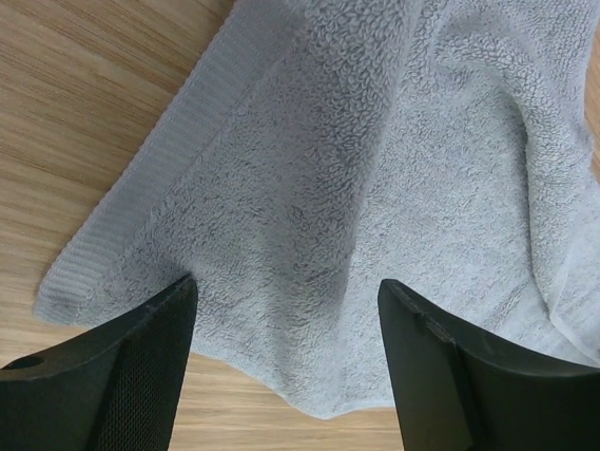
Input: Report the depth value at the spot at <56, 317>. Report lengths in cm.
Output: 13.3 centimetres.
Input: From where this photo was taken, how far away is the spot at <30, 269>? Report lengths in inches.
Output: 4.8 inches.
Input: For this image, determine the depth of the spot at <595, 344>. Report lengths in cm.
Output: 36.2 centimetres.
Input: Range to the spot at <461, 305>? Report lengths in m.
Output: 0.237 metres.
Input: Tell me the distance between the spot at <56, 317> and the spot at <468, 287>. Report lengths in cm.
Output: 19.8 centimetres.
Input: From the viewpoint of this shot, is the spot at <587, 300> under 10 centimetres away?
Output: No.
